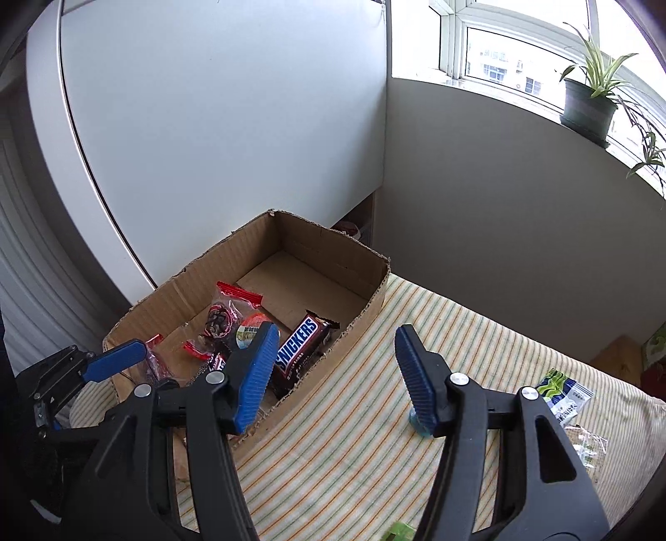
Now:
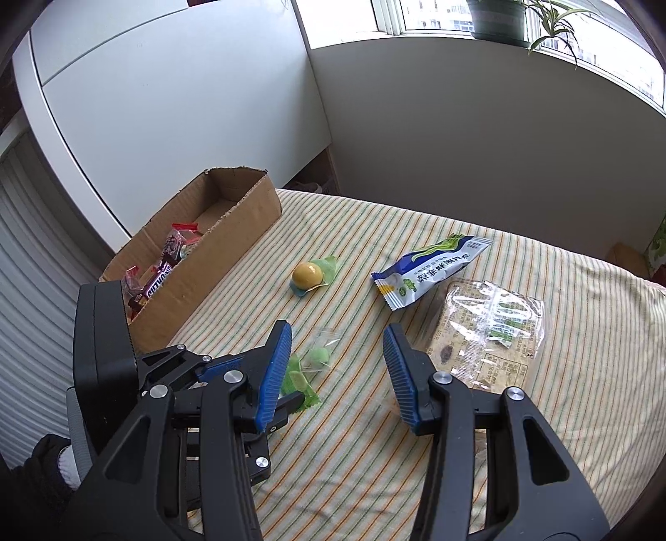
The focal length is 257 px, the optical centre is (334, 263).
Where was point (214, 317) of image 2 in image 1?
[304, 449]
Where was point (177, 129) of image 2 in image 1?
[236, 137]
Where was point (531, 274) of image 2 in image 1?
[593, 405]
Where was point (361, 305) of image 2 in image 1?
hidden
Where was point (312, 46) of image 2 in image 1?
[394, 74]
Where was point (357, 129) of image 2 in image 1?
[416, 181]
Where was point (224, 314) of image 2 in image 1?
[320, 448]
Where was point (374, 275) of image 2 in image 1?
hidden
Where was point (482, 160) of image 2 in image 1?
[532, 245]
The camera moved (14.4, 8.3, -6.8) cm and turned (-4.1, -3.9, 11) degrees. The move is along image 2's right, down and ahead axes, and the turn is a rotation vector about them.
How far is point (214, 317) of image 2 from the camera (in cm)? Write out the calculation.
Match in image 1: (304, 449)
Lens distortion: too large to triangulate
Estimated depth ≈ 24.7 cm
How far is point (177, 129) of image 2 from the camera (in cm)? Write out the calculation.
Match in image 1: (236, 137)
Lens distortion: too large to triangulate
Estimated depth ≈ 35.4 cm
